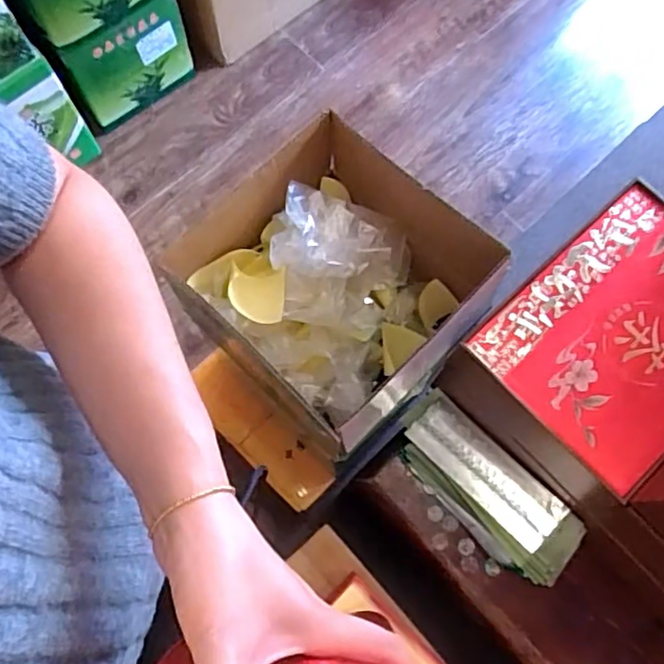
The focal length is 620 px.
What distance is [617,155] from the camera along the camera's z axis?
1.68 m

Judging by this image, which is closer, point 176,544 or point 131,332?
point 176,544

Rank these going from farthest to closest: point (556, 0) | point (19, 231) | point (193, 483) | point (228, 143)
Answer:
point (556, 0) → point (228, 143) → point (19, 231) → point (193, 483)

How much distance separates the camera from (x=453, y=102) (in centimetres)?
165.3

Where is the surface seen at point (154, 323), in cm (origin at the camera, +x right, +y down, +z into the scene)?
(-9.5, -0.4, 33.4)

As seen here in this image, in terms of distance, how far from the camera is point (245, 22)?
5.017 feet

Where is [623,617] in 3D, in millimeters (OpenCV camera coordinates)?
(409, 401, 861)

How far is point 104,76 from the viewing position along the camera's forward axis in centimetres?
140.0

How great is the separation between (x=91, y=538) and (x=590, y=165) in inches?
64.88

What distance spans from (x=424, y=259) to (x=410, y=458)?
0.924ft

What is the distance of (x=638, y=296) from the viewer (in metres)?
0.76

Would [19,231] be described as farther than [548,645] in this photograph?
No

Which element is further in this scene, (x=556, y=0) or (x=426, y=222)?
(x=556, y=0)

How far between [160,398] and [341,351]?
1.623 ft

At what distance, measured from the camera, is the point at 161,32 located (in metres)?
1.42

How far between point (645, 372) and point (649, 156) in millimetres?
1228

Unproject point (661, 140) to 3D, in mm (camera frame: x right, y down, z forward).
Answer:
(919, -532, 1723)

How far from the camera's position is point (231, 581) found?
26.2 centimetres

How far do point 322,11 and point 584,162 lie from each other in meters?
0.81

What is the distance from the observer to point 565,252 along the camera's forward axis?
76.9cm

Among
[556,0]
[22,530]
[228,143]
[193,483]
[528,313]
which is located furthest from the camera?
[556,0]

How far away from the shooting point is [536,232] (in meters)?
1.58

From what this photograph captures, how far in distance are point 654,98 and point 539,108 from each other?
389mm
